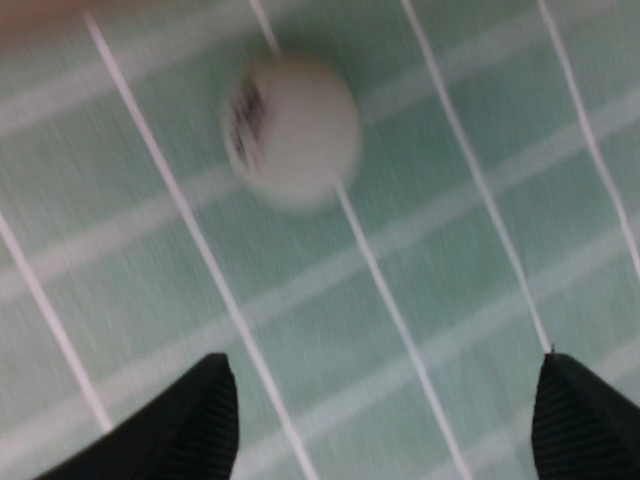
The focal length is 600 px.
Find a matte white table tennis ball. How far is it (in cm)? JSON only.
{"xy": [291, 129], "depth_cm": 17.8}
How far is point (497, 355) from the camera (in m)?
0.21
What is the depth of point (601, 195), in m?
0.22
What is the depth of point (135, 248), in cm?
17.0
